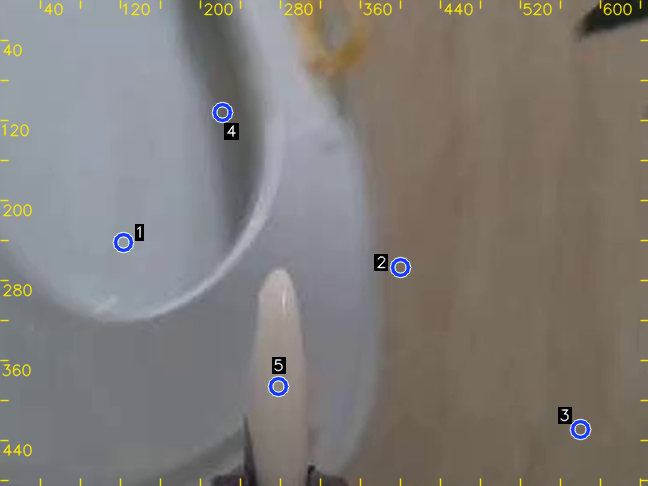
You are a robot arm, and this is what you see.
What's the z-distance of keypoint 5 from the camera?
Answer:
About 0.179 m.
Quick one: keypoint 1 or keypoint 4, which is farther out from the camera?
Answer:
That's keypoint 4.
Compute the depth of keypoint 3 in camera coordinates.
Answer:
I'd say 0.567 m.
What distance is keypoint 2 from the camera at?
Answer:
Its depth is about 0.730 m.
